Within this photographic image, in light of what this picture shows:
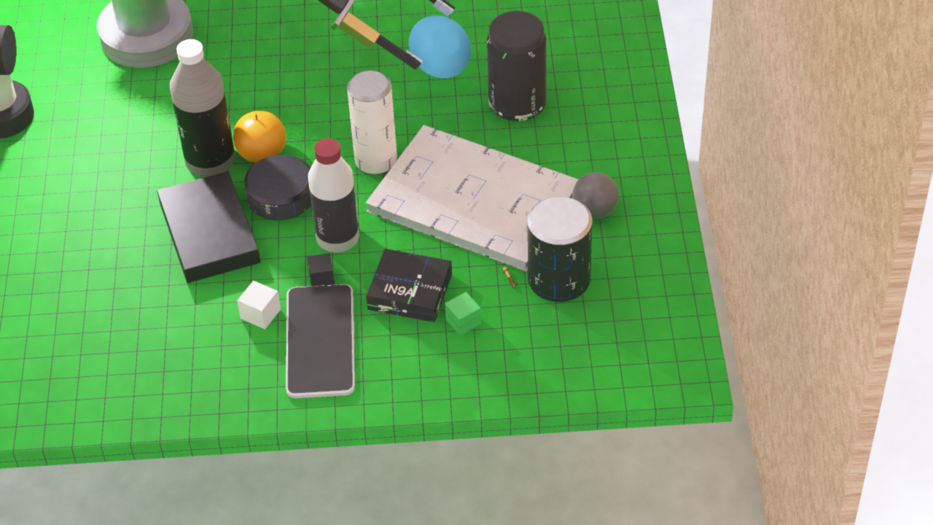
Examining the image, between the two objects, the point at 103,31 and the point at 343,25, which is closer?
the point at 343,25

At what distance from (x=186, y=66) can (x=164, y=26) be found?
26.6cm

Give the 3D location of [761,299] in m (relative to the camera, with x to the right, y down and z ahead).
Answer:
(0.426, 0.053, 2.779)

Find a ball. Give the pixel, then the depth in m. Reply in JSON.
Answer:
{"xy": [597, 194], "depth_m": 2.300}

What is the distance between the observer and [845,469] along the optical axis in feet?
7.424

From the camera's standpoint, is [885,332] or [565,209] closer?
[885,332]

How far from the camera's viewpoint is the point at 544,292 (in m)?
2.245

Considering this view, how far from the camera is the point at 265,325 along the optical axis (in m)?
2.240

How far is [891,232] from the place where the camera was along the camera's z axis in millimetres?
1963

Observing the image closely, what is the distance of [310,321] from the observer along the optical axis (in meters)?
2.237

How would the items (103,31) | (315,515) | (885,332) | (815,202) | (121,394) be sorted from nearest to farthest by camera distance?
(885,332)
(121,394)
(815,202)
(103,31)
(315,515)

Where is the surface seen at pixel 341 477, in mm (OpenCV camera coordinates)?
(-190, 327, 2928)

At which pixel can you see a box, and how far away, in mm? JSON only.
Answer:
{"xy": [208, 227], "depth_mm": 2317}

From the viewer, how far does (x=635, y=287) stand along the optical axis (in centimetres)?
226.8

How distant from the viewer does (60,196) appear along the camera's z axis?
94.20 inches

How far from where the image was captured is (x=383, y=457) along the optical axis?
9.679ft

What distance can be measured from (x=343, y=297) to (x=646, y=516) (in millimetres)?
806

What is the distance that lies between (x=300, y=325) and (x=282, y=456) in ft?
2.499

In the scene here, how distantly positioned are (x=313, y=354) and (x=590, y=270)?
33.7 cm
